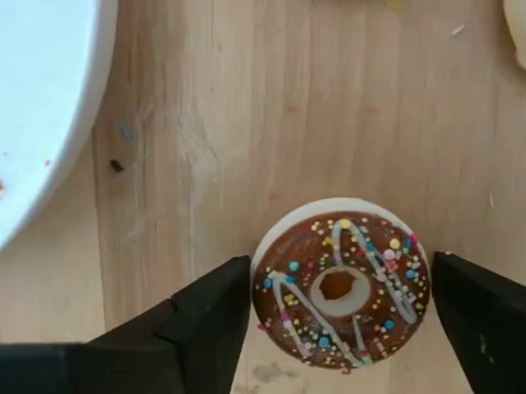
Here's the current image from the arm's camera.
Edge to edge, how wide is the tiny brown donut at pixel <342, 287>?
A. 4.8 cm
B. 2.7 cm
A. 4.8 cm
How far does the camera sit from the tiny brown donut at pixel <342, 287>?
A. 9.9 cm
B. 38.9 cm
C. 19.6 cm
A. 9.9 cm
